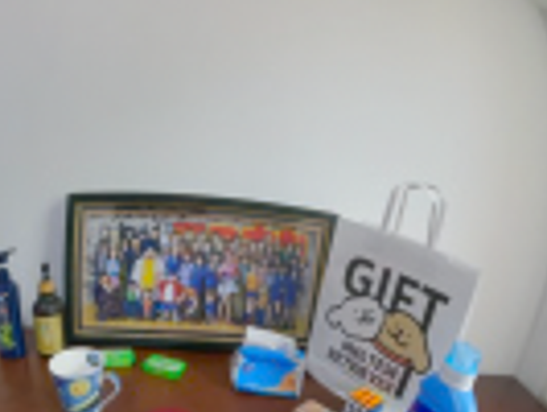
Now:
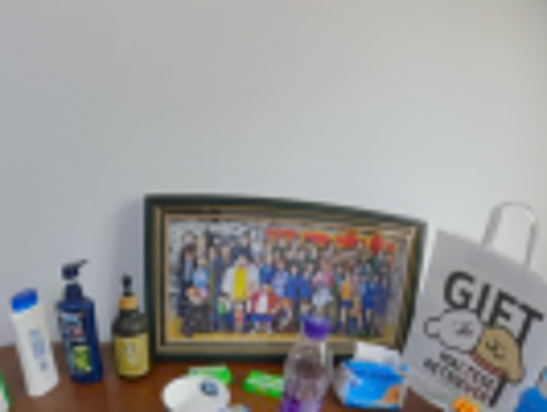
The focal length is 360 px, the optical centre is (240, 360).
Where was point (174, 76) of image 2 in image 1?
[104, 86]
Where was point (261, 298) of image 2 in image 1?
[167, 287]
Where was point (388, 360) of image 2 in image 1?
[282, 346]
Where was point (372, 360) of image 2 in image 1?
[264, 345]
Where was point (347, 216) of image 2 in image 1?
[256, 210]
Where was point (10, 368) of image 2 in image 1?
out of view
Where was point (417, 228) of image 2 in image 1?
[328, 221]
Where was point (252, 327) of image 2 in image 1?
[160, 314]
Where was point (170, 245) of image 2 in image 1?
[88, 237]
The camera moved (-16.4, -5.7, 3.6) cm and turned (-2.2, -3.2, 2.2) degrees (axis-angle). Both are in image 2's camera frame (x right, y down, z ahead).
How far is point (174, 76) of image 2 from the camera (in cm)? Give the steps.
In image 1: (104, 86)
Lens distortion: too large to triangulate
Depth by eye ≈ 53.8 cm
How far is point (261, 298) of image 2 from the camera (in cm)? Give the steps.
In image 1: (167, 287)
Lens distortion: small
Without the rotation = (167, 287) rotated by (2.2, 3.2, -2.2) degrees = (184, 276)
Disparity in x = 184 - 261 = -77 px
Pixels from centre = 184 - 240 = -56 px
Depth = (focal length × move right - pixels from centre × move ahead) / disparity = (360 × (-16.4) - (-56) × 3.6) / (-77) = (-5904 - (-201.6)) / (-77) = -5702.4 / (-77) = 74.1 cm
